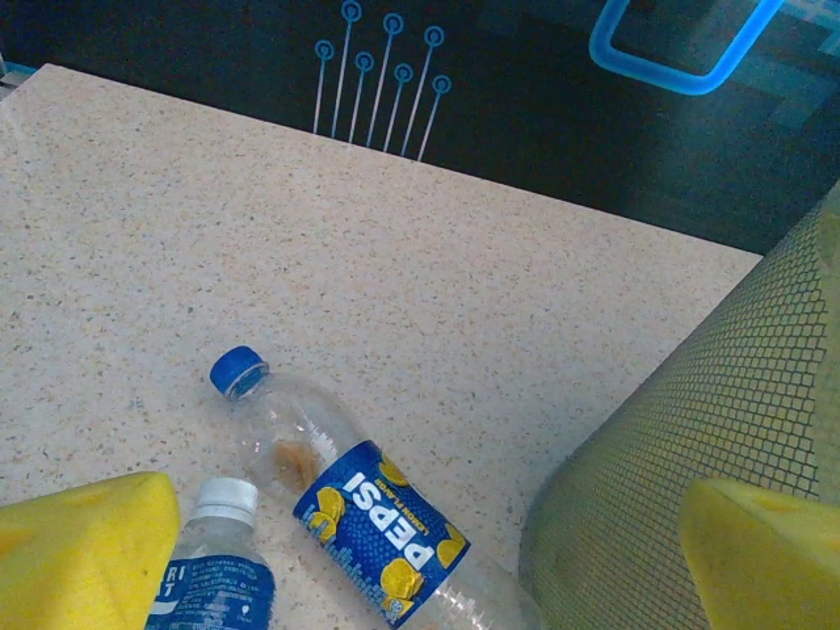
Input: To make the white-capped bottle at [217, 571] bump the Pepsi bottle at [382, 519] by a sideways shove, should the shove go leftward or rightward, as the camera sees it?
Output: rightward
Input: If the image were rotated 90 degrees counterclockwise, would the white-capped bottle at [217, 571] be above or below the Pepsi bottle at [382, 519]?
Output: below
